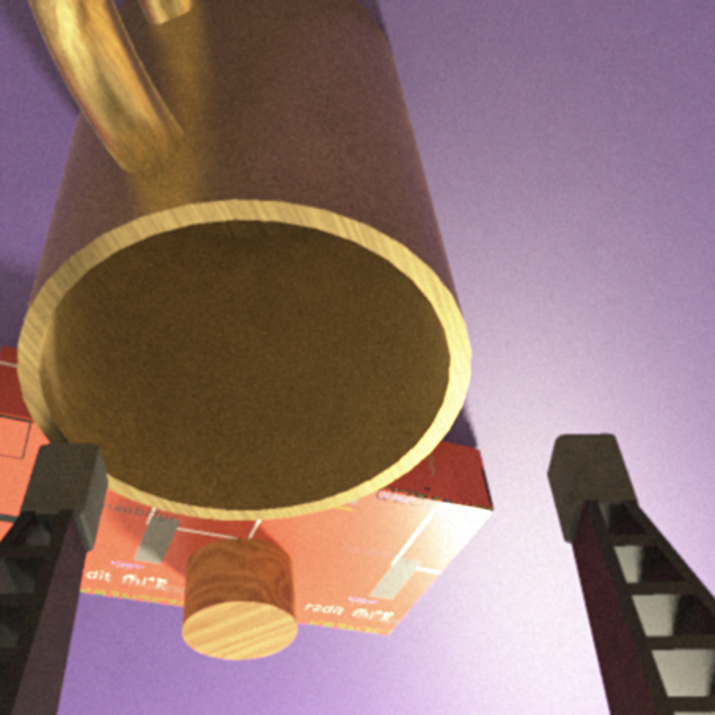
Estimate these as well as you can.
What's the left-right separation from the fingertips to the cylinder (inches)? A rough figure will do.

1 to the left

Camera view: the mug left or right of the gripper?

left

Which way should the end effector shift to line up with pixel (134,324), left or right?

left

